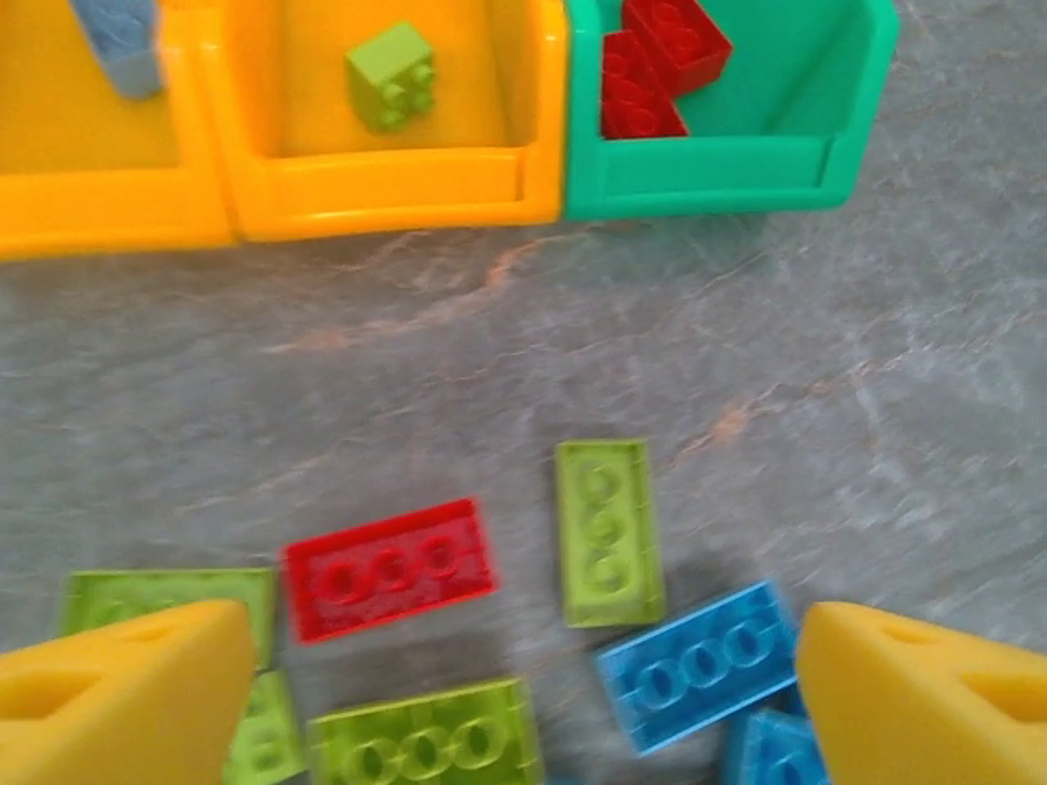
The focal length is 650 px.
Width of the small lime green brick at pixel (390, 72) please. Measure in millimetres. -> 40
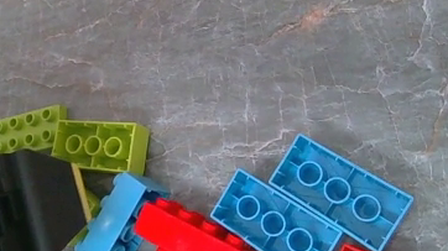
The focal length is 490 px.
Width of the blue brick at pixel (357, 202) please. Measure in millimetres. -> 31
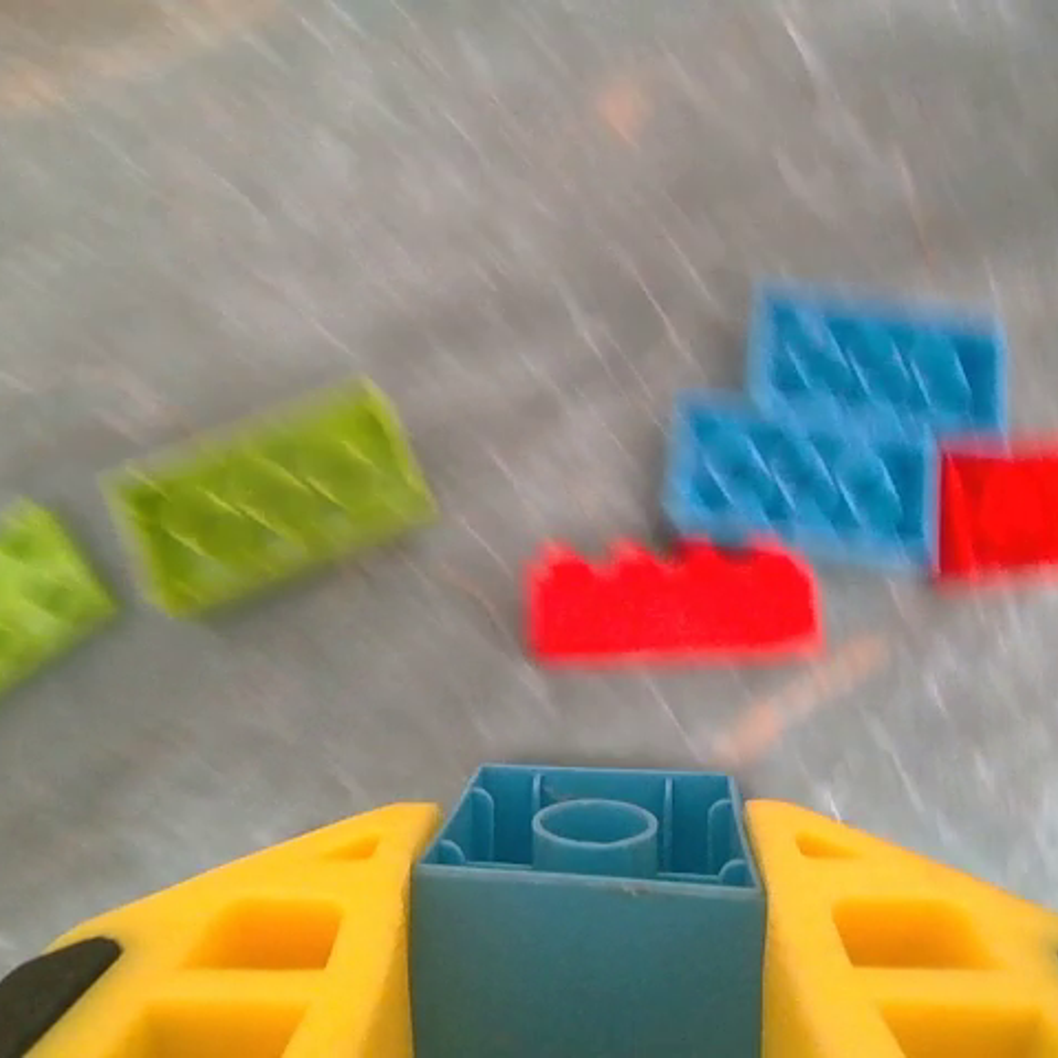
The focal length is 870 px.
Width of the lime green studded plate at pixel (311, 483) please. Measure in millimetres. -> 65
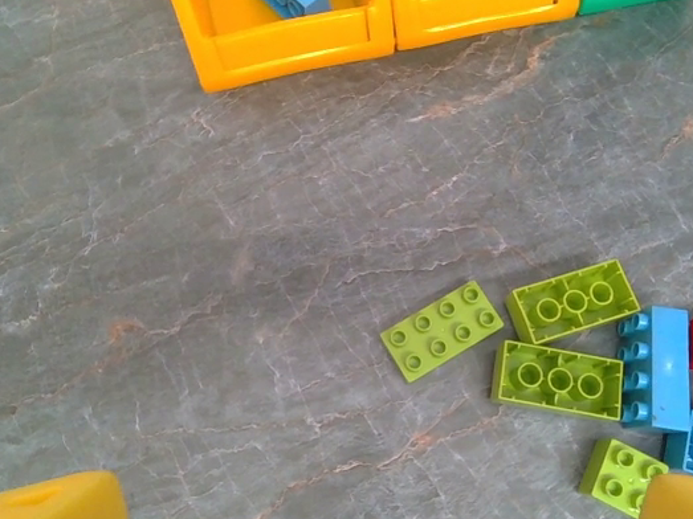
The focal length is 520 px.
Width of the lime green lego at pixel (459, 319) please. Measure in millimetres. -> 31
